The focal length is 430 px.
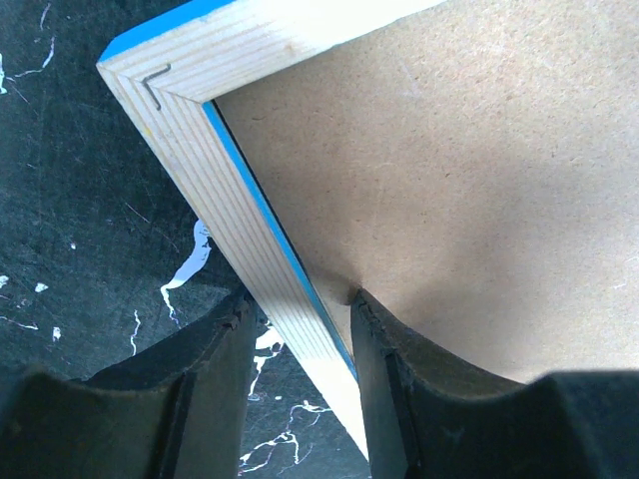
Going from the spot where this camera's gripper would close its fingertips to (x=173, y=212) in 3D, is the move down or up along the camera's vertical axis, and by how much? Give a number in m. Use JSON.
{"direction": "up", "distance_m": 0.027}

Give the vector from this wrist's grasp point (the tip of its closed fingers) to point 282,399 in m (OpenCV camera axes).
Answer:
(-0.012, 0.056, 0.053)

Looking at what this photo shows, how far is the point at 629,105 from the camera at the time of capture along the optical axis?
0.375 ft

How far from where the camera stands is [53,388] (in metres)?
0.037

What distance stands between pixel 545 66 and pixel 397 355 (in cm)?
7.7

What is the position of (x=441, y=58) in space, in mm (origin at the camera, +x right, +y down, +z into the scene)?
(28, -41, 99)

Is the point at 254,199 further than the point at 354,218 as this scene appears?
No

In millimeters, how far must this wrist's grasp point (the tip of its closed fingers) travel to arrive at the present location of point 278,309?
18

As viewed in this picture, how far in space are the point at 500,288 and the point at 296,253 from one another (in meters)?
0.078

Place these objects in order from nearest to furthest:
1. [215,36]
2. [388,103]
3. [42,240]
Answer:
[215,36], [388,103], [42,240]

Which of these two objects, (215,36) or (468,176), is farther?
(468,176)

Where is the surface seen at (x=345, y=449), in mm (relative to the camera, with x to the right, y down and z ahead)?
(15, 121, 246)

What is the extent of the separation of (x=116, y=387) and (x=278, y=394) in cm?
14.4

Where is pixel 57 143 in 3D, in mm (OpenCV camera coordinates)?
(-67, -25, 108)

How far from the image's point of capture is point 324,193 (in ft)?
0.391

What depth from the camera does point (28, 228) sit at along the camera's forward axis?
4.82 inches

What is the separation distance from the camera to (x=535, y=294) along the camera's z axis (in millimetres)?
162

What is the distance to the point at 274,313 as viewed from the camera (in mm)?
133

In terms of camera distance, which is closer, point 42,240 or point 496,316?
point 42,240

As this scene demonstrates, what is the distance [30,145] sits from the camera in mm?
107

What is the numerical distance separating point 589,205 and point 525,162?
0.032 m

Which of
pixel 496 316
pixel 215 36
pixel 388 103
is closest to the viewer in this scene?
pixel 215 36

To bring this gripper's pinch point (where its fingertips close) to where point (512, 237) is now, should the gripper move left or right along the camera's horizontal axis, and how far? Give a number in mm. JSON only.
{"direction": "right", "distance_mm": 68}

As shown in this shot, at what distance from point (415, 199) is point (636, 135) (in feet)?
0.207

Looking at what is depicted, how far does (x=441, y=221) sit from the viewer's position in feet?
0.432

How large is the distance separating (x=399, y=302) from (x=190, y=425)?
0.329 feet

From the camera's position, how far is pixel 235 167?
9.8cm
